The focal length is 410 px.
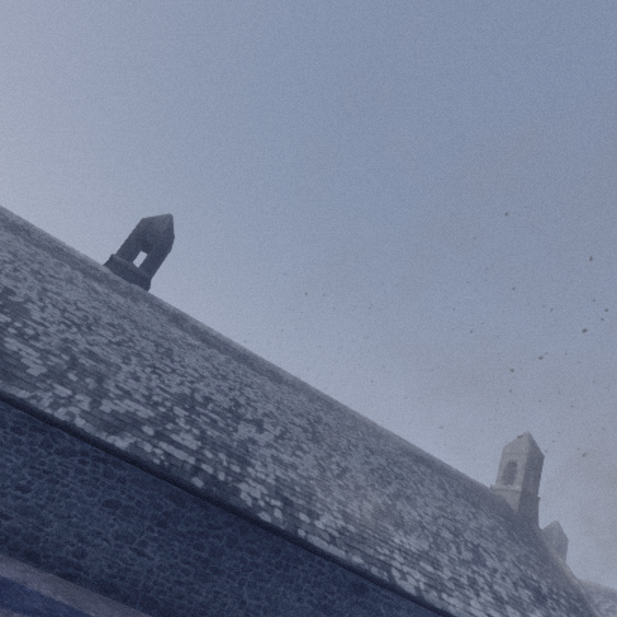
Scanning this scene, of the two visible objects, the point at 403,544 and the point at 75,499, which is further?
the point at 403,544

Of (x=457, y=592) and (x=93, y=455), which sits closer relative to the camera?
(x=93, y=455)

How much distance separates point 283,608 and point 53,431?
725cm

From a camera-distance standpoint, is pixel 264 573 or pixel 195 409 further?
pixel 195 409

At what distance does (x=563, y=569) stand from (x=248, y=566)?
16305 millimetres

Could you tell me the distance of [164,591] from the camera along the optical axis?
28.8ft

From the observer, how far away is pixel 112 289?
16.2 meters

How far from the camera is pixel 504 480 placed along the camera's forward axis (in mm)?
22464

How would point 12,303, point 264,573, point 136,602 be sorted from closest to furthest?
point 136,602 → point 264,573 → point 12,303

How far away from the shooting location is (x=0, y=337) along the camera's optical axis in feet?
32.8

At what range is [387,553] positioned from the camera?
12.0m

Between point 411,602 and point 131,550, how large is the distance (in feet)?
26.3

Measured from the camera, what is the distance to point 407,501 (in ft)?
50.2

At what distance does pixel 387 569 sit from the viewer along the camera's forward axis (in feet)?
37.2

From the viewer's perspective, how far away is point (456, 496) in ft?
60.0

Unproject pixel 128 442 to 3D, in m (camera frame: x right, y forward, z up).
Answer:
(-4.52, 9.58, -3.40)

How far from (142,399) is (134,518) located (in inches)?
132

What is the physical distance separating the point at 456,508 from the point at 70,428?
51.2 feet

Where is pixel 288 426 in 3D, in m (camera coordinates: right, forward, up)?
(-0.80, 14.92, -4.51)

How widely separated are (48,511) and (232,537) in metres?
4.37

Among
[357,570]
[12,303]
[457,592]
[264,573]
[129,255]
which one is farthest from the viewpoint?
[129,255]

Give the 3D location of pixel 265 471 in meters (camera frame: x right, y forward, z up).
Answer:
(-1.32, 11.78, -4.98)

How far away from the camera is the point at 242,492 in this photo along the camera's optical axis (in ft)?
34.5
